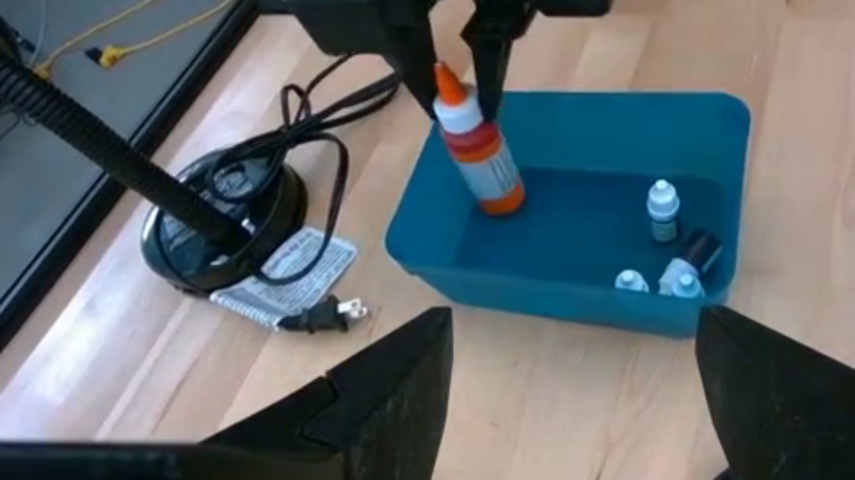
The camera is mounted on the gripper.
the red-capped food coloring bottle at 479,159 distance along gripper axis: 9.7in
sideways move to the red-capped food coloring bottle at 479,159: Left: 1.1in
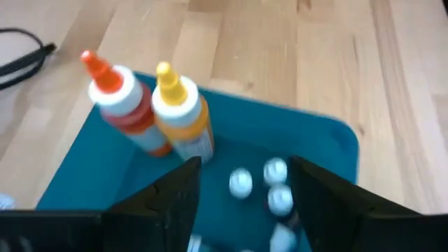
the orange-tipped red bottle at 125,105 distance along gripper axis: 1.4in
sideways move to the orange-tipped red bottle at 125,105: Left: 2.8in
